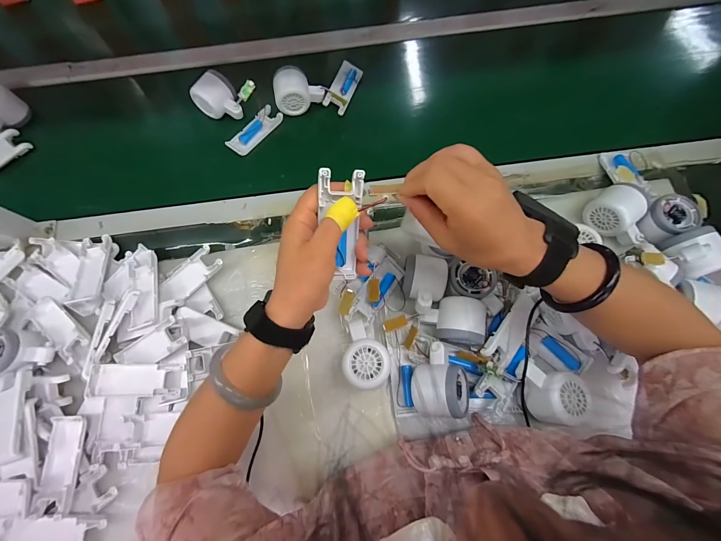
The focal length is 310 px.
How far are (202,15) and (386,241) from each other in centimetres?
71.2

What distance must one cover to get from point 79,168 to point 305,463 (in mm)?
624

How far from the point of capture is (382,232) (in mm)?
474

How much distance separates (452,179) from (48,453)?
21.04 inches

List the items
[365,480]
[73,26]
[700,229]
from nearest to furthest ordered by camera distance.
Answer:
[365,480], [700,229], [73,26]

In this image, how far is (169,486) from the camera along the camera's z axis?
0.888 feet

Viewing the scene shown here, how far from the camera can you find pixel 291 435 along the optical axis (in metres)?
0.390

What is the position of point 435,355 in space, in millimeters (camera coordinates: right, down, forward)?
(93, 104, 386)

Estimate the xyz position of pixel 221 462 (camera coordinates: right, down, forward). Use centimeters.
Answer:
(-13.1, 18.1, 29.6)

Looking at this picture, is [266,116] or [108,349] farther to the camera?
[266,116]

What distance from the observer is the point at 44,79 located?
583 mm

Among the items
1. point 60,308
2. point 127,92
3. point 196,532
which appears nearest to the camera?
point 196,532

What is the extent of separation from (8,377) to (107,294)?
136mm

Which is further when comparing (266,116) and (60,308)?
(266,116)

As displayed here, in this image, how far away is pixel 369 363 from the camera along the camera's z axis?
366 mm

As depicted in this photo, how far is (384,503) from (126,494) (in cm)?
33.2

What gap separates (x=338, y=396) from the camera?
0.401 metres

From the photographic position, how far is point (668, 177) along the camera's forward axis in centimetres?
48.2

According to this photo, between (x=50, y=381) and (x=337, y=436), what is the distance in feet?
1.202

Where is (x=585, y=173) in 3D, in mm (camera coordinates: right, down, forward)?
(351, -152, 491)

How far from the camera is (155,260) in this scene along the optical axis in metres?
0.438

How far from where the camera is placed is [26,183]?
1.785ft

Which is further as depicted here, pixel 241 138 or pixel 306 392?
pixel 241 138
